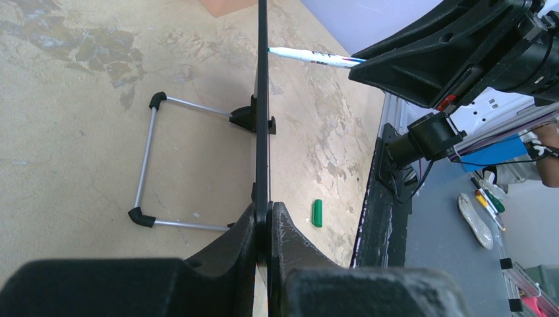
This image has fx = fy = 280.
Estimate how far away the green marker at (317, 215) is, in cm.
42.5
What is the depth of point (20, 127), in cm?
24.3
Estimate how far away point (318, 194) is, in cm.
44.6
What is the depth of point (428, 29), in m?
0.234
